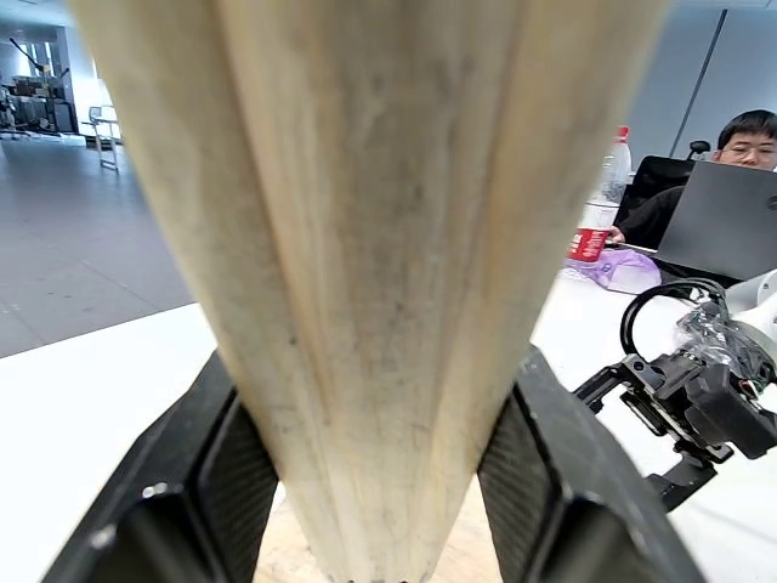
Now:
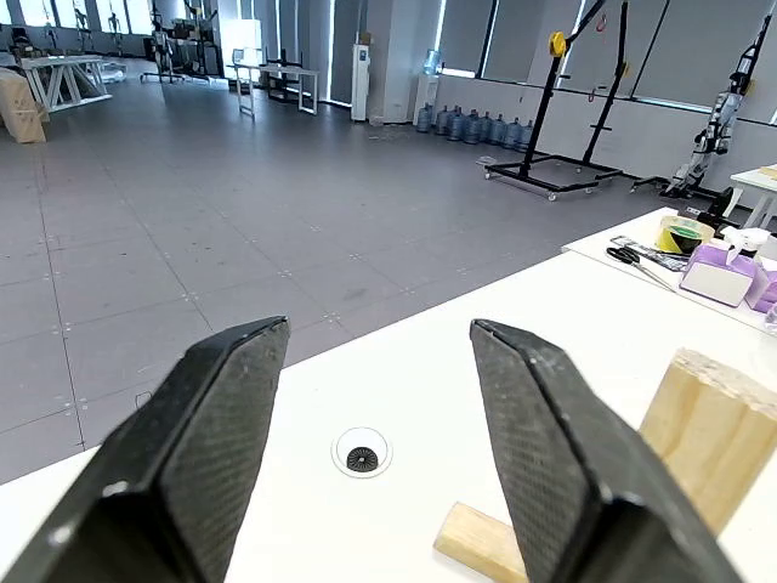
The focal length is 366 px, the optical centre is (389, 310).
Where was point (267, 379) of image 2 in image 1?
on the gripper
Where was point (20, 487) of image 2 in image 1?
out of view
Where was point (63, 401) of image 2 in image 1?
out of view
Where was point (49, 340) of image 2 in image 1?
out of view
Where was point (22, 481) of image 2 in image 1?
out of view
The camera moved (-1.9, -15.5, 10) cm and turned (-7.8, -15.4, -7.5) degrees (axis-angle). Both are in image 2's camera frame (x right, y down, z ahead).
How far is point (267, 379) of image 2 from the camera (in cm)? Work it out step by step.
Match in image 1: it moves with the camera, so can't triangulate
Estimated depth ≈ 8.8 cm
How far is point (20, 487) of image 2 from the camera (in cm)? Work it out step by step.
Match in image 1: out of view, so can't triangulate
Estimated depth ≈ 25.8 cm
